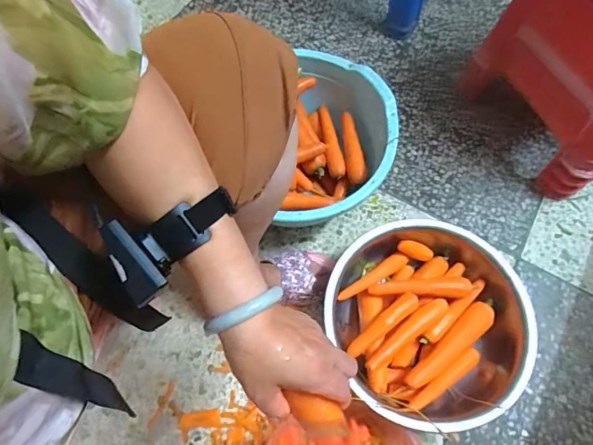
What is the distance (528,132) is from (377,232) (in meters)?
0.490

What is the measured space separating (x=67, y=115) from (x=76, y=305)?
18.1cm

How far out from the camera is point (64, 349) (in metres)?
0.349

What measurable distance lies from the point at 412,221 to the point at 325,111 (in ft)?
0.975

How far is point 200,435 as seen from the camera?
2.201 ft

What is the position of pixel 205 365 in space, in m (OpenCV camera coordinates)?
(-0.160, 0.254, 0.712)

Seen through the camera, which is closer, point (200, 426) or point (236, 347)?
point (236, 347)

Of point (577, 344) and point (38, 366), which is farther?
point (577, 344)

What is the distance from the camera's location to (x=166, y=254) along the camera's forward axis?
332 mm

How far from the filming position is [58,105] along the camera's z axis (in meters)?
0.268

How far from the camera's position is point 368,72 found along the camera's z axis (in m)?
0.769

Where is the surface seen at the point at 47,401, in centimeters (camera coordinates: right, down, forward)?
(-19.8, 14.2, 32.4)

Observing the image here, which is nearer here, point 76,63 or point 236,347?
point 76,63

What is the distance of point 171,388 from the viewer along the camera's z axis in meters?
0.702

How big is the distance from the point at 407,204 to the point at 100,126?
672 millimetres

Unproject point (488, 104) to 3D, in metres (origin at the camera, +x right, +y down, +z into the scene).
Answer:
(0.450, -0.275, 0.933)

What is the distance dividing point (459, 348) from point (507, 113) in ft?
1.867

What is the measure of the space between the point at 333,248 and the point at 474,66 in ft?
1.779

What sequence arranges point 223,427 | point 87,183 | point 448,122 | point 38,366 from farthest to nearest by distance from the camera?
point 448,122
point 223,427
point 87,183
point 38,366

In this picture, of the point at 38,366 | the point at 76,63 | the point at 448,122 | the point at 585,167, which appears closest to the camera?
the point at 76,63

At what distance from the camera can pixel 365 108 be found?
794 mm

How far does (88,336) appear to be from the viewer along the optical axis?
1.259 ft

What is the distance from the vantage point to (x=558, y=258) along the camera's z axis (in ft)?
2.624
